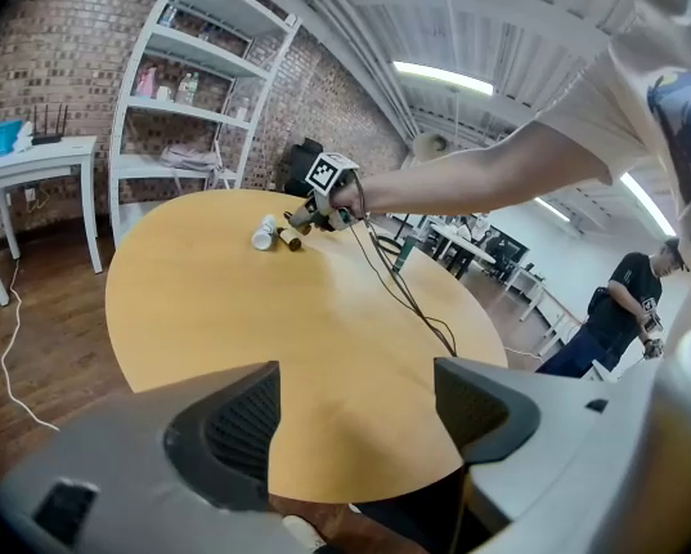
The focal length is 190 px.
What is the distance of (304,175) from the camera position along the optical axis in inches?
92.04

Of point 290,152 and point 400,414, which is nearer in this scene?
point 400,414

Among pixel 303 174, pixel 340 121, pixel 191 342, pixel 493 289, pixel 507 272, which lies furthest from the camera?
pixel 507 272

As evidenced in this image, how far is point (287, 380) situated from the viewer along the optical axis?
198mm

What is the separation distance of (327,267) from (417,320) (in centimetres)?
22.5

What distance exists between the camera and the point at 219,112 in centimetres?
133.6

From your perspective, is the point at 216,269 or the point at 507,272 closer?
the point at 216,269

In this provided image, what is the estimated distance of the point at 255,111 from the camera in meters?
1.15

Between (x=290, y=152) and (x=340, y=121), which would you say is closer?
(x=290, y=152)

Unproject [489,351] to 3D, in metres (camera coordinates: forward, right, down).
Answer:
(0.373, 0.330, 0.179)

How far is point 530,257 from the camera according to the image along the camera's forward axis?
421.9cm

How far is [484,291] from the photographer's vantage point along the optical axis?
3469 millimetres

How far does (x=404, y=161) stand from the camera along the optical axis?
5.45m

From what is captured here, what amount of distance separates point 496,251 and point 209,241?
21.550ft

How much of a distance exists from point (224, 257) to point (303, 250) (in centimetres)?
17.9

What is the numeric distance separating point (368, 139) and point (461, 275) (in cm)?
328.5

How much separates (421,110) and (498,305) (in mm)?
4607

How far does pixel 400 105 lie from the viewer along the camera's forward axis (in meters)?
2.94

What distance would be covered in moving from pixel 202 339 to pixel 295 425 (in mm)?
137

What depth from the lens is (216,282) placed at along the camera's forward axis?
0.27 metres

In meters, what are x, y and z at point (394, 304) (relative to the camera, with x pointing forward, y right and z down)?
(0.405, 0.104, 0.060)

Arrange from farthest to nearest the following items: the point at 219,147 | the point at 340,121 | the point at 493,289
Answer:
the point at 493,289
the point at 340,121
the point at 219,147

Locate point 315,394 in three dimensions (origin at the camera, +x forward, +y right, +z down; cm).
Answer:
(19.6, -3.3, 12.9)
